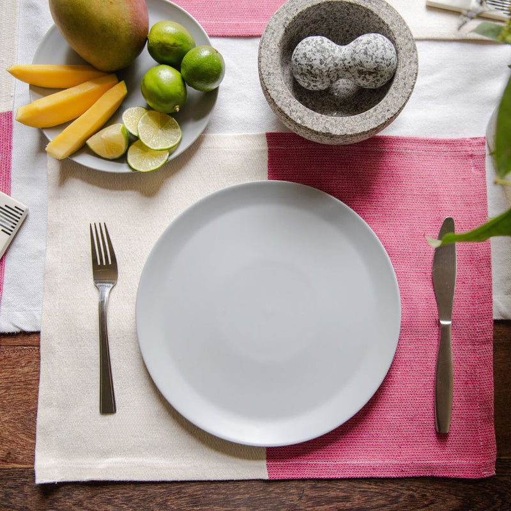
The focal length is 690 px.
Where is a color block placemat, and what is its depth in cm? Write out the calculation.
Location: (402, 225)
Opposite edges: (400, 138), (415, 473)
Size in the image = √((415 - 400)² + (473 - 138)²) = 335 px
Physical size ≈ 34.4 cm
Depth = focal length × physical size / size in the image = 690 × 34.4 / 335 = 70.9 cm
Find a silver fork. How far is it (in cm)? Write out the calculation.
Location: (104, 287)
Opposite edges: (100, 223), (106, 412)
Size in the image = √((106 - 100)² + (412 - 223)²) = 189 px
Physical size ≈ 19.4 cm
Depth = focal length × physical size / size in the image = 690 × 19.4 / 189 = 70.8 cm
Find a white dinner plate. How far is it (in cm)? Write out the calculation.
Location: (268, 313)
Opposite edges: (193, 422), (343, 204)
Size in the image = √((343 - 193)² + (422 - 204)²) = 265 px
Physical size ≈ 26.8 cm
Depth = focal length × physical size / size in the image = 690 × 26.8 / 265 = 69.8 cm
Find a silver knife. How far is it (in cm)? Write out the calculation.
Location: (446, 320)
Opposite edges: (442, 431), (448, 216)
Size in the image = √((448 - 442)² + (431 - 216)²) = 215 px
Physical size ≈ 21.9 cm
Depth = focal length × physical size / size in the image = 690 × 21.9 / 215 = 70.3 cm
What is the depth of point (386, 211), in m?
0.716
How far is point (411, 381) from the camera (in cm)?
70.7
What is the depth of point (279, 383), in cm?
69.8
